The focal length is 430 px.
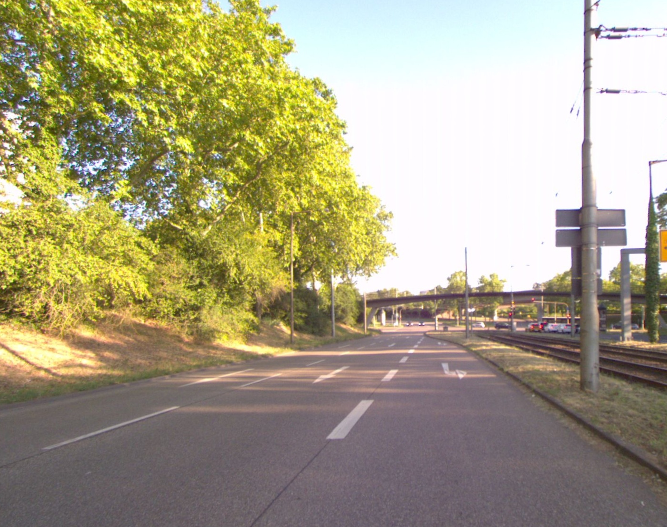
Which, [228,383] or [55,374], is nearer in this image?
[228,383]

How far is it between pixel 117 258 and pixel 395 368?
37.6 ft

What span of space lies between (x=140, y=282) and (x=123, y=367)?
125 inches

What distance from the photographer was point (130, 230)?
2012 centimetres

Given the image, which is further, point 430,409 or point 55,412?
point 55,412

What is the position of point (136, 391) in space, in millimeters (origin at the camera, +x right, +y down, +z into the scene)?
(-5389, 3740, 13402)

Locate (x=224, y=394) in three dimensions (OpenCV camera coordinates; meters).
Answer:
(-2.69, 3.42, 11.63)

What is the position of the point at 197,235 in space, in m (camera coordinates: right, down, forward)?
(-7.65, -1.42, 28.85)

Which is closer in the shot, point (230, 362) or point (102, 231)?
point (102, 231)

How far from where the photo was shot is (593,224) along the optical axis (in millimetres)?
7354

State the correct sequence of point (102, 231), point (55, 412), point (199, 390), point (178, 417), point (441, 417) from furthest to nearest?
point (102, 231) → point (199, 390) → point (55, 412) → point (178, 417) → point (441, 417)

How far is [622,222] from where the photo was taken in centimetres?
755

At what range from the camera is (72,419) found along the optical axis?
9526 millimetres

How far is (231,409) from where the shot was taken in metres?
9.56

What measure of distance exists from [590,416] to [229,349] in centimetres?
2241

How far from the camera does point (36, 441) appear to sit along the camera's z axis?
774cm

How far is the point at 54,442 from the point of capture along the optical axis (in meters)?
7.57

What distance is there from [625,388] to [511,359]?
6.92 meters

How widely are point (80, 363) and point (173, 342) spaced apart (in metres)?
7.20

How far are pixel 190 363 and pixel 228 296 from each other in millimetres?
7926

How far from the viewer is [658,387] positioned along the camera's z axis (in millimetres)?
8902

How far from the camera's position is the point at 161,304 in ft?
81.9

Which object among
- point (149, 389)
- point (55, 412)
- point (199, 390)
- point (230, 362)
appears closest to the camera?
point (55, 412)
